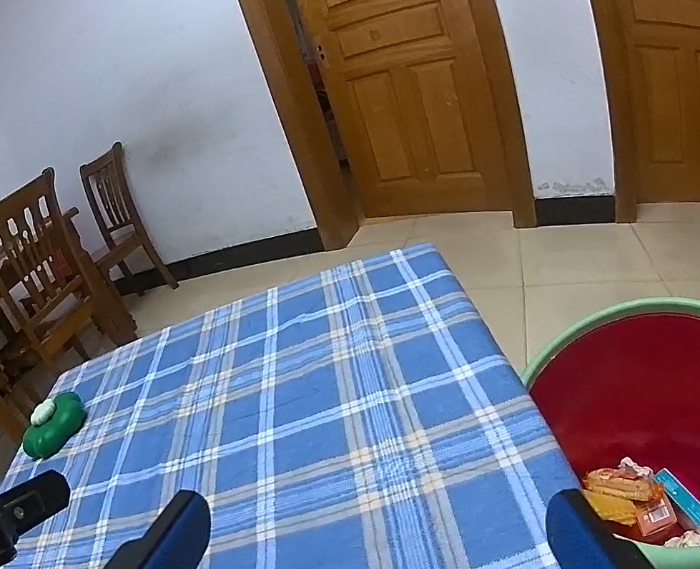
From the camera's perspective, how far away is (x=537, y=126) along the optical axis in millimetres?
1544

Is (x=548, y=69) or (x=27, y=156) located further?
(x=27, y=156)

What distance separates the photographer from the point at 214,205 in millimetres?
2184

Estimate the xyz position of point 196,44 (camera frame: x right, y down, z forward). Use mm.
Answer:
(-704, -1142, 1740)

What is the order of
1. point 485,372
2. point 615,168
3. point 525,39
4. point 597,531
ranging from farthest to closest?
point 615,168
point 525,39
point 485,372
point 597,531

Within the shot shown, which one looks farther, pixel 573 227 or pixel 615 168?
pixel 573 227

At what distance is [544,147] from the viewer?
1580 mm

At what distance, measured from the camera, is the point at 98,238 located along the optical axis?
248.0 centimetres

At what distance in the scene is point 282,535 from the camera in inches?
8.94

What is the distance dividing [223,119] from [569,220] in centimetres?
159.6

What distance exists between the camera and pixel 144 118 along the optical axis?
199.8 cm

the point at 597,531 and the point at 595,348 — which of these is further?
the point at 595,348

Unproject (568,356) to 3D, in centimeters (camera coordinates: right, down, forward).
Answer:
(19.1, 5.7, 34.8)

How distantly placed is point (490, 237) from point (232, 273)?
131.8cm

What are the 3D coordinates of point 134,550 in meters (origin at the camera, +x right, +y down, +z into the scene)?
(-0.049, 0.055, 0.075)

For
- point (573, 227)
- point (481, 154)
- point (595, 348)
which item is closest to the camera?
point (595, 348)

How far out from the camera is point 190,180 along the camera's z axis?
2131 mm

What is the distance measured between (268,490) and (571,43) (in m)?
1.74

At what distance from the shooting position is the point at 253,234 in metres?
2.22

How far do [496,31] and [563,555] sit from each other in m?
1.75

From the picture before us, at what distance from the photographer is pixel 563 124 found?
4.936 feet

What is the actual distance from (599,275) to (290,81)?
1458 mm

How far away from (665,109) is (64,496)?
2.21m
